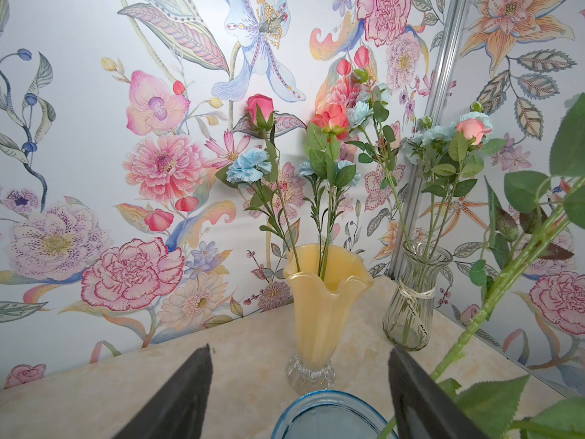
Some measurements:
Do we move right or left to line up with the blue vase at pixel (328, 421)?
right

how far is the yellow vase at pixel (325, 299) away from the gripper tips
(Unit: cm)
26.7

What is the vertical displacement of the blue vase at pixel (328, 421) from the gripper axis in the tool frame in cm? Use signs: + is down.
14.1

Guess how far the blue vase at pixel (328, 421) is from the lens. (Unit: cm)
20.4

